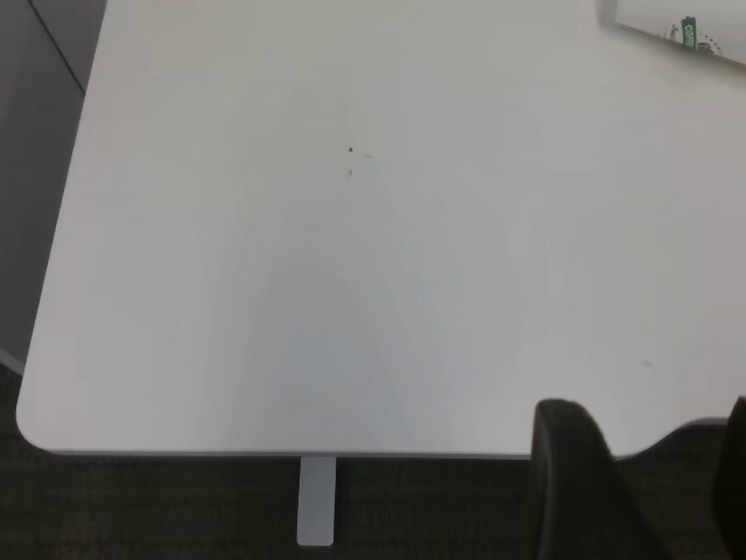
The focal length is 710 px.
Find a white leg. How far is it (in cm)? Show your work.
Position in the image: (317, 487)
Edges: (299, 501), (334, 502)
Size in pixels = sqrt((334 - 299)^2 + (502 - 501)^2) = 35 px
Physical size ≈ 6.1 cm
Distance = focal length * physical size / size in pixels = 710 * 6.1 / 35 = 123.7 cm
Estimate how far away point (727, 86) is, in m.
0.571
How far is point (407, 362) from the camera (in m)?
0.484
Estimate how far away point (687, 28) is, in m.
0.562
